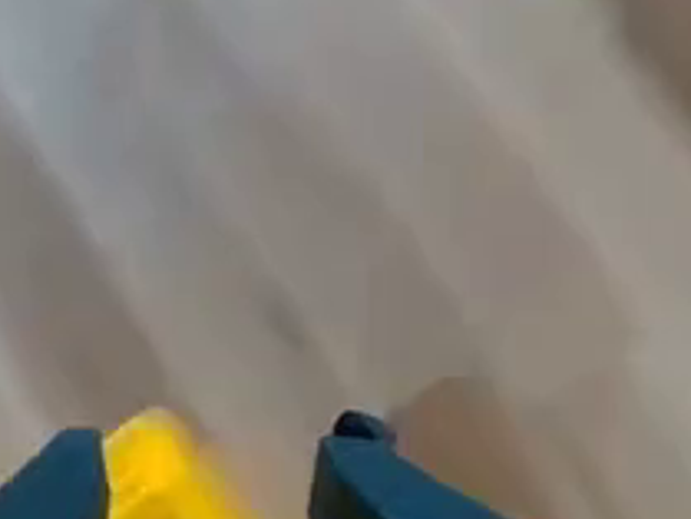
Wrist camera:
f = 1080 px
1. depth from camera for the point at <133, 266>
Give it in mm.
356
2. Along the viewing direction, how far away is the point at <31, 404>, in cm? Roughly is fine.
34
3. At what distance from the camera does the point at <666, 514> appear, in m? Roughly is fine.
0.35
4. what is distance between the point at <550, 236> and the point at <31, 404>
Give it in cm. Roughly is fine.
18
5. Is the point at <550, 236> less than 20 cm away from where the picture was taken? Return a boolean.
false
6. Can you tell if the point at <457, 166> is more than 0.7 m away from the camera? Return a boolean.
false
